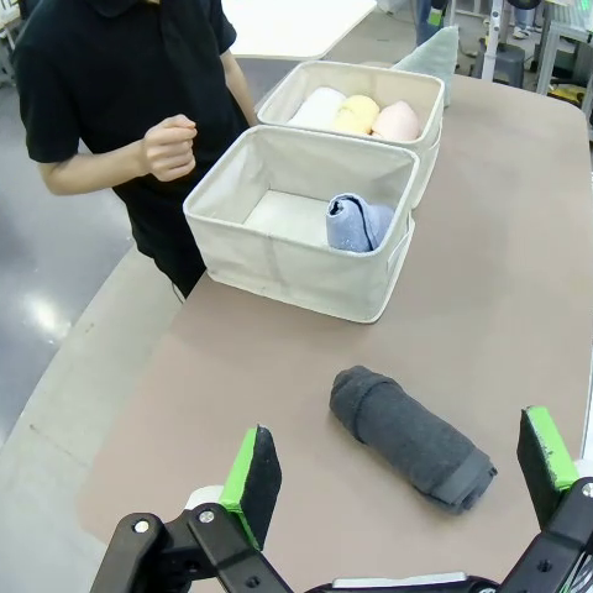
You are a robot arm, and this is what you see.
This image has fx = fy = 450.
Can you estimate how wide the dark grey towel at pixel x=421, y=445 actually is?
Approx. 0.070m
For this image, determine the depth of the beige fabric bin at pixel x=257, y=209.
Approx. 0.742m
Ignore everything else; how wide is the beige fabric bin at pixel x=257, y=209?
Approx. 0.315m
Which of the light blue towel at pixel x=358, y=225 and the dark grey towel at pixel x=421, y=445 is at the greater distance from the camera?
The light blue towel
